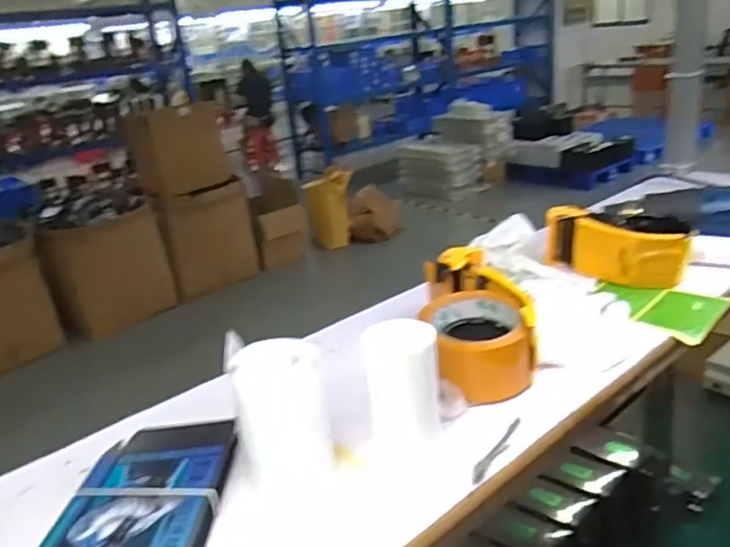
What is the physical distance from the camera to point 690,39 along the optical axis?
1041mm

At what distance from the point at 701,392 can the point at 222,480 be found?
1192 mm

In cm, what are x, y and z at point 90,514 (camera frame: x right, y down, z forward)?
(-19.4, 17.1, 44.5)

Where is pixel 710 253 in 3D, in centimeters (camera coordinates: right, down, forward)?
(41.0, -2.3, 74.3)

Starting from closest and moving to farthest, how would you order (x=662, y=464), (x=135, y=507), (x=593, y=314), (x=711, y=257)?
1. (x=135, y=507)
2. (x=593, y=314)
3. (x=711, y=257)
4. (x=662, y=464)

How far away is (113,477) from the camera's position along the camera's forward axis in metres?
0.48

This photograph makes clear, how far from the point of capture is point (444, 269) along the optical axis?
2.128ft

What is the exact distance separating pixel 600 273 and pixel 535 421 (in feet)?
0.97

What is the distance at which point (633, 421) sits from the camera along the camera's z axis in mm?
1270

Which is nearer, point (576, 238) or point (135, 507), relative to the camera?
point (135, 507)

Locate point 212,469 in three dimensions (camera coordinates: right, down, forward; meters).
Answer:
(-0.116, 0.150, 0.480)

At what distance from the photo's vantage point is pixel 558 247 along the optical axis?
2.597ft

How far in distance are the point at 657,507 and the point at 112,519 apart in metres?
0.83

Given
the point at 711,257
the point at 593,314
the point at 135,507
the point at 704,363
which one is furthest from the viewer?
the point at 704,363

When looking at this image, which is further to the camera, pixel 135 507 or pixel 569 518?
pixel 569 518

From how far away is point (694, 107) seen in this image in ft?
3.53

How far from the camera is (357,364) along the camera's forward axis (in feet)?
1.59

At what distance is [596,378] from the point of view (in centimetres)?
58.0

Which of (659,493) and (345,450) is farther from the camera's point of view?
(659,493)

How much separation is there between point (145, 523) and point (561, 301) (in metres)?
0.46

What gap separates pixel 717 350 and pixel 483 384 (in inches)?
41.53

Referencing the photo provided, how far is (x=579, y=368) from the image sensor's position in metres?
0.60

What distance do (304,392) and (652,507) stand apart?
2.375ft
